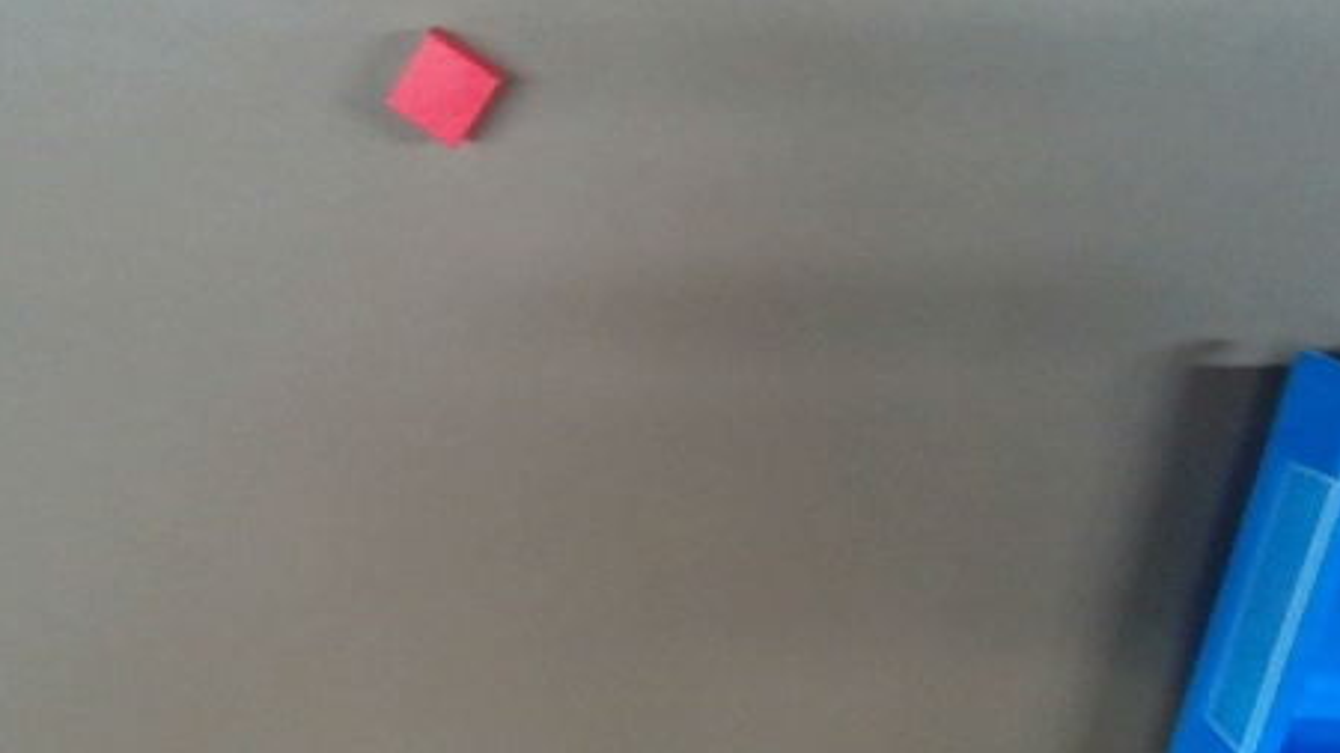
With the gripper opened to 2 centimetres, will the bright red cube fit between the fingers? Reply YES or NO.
NO.
